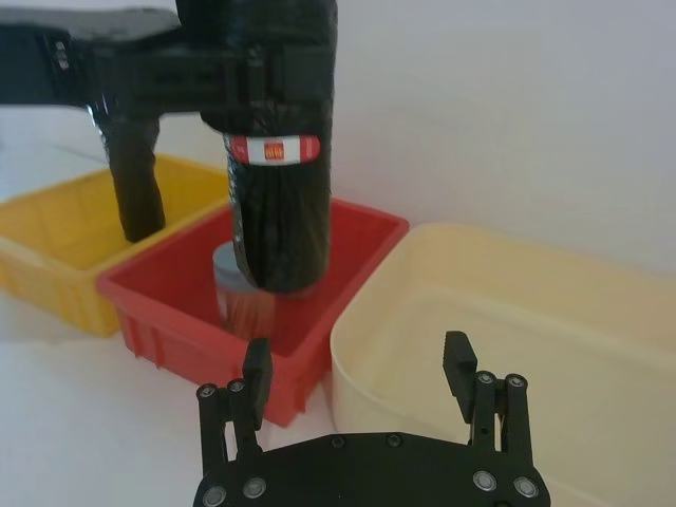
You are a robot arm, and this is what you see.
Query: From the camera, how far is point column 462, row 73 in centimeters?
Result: 40.1cm
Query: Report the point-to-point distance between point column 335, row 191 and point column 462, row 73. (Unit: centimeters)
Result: 20.1cm
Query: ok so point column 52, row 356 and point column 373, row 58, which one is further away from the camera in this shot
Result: point column 373, row 58
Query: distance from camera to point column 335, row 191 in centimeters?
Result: 52.5cm
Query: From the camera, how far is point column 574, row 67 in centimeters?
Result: 35.9cm
